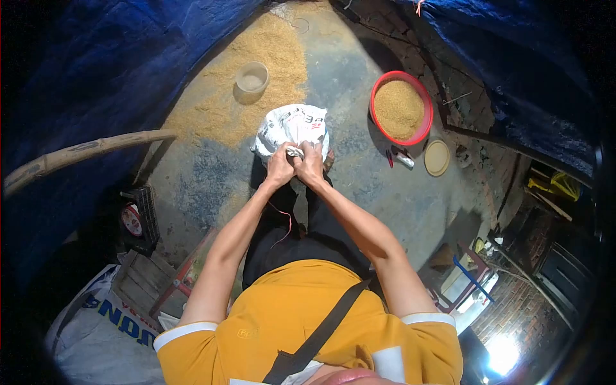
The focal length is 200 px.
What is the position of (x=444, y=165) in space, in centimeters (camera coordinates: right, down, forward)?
(108.0, -20.5, 125.5)

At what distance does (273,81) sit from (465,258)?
245.6 centimetres

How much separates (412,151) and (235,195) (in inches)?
47.78

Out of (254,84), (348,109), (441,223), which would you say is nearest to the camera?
(254,84)

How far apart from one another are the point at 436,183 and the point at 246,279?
4.959 ft

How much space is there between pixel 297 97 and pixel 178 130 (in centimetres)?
77.5

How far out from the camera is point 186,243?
4.185ft

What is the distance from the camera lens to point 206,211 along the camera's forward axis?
1.226 meters

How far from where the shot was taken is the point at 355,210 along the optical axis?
372mm

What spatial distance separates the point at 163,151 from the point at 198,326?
1.264 metres

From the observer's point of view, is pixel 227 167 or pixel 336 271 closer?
pixel 336 271

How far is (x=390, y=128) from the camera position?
1.059m

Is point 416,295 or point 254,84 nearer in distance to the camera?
point 416,295

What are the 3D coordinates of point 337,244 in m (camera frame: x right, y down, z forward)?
(0.083, 0.137, 0.498)

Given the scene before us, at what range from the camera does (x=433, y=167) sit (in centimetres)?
125.7

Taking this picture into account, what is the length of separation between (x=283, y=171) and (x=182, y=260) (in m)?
1.355

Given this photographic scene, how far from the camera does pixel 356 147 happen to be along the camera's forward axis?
3.841 ft

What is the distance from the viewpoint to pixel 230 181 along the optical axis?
1160 millimetres

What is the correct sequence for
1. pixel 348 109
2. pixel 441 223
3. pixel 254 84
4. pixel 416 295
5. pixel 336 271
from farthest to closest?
pixel 441 223 > pixel 348 109 > pixel 254 84 > pixel 336 271 > pixel 416 295

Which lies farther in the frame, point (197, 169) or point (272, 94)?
point (197, 169)

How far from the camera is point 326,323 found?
21.0cm

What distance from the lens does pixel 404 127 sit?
105.1cm

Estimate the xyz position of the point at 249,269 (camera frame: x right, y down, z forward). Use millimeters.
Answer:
(-140, 192, 449)
